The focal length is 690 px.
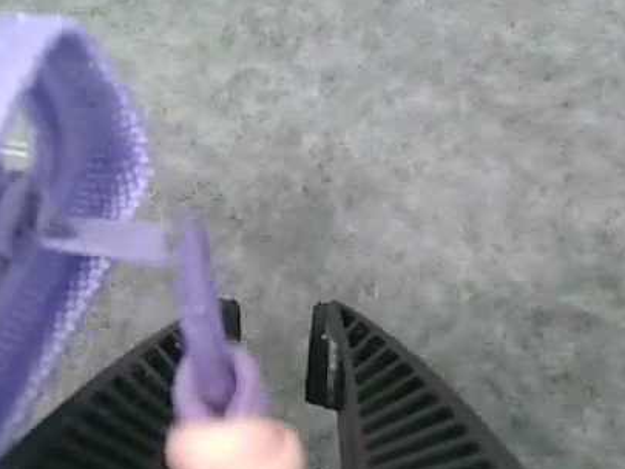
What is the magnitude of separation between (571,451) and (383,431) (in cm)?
9.7

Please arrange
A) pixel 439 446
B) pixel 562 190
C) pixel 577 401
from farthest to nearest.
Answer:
pixel 562 190 > pixel 577 401 > pixel 439 446

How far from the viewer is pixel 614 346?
0.619ft

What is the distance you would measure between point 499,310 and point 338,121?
74mm

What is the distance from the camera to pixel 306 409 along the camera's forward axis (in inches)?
6.82

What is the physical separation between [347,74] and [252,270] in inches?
2.97

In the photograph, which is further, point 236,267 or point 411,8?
point 411,8

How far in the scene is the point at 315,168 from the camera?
0.674 feet

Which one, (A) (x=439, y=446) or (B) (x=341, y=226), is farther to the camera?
(B) (x=341, y=226)

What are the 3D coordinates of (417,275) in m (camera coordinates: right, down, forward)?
(0.029, 0.011, 0.193)

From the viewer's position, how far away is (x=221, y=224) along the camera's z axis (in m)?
0.194

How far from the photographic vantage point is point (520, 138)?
217 millimetres

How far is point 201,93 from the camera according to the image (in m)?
0.214

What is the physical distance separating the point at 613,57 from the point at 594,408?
0.398 ft

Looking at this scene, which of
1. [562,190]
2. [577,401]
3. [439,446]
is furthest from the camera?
[562,190]

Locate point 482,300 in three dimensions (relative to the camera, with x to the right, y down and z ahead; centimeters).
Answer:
(4.6, 1.8, 19.1)

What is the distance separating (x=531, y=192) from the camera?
20.8 cm

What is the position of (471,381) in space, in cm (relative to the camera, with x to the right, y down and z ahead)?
(4.1, 3.8, 18.0)

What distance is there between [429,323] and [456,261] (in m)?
0.021

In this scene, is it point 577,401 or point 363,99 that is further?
point 363,99

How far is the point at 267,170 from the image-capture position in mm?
203

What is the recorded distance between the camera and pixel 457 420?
0.099 metres

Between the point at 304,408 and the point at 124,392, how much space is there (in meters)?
0.075
